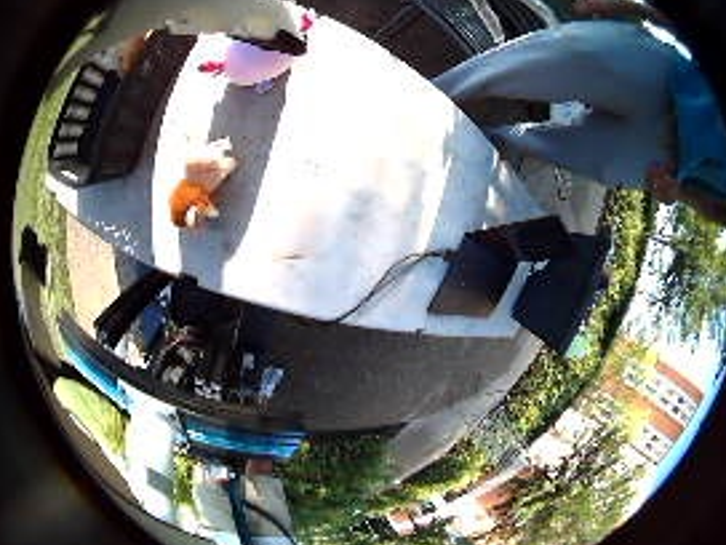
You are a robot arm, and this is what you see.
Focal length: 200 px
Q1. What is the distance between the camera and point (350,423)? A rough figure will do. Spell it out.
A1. One thousand six hundred millimetres.

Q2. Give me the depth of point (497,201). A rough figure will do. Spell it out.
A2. Four hundred ninety-three millimetres.

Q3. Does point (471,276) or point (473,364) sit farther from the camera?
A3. Point (473,364).

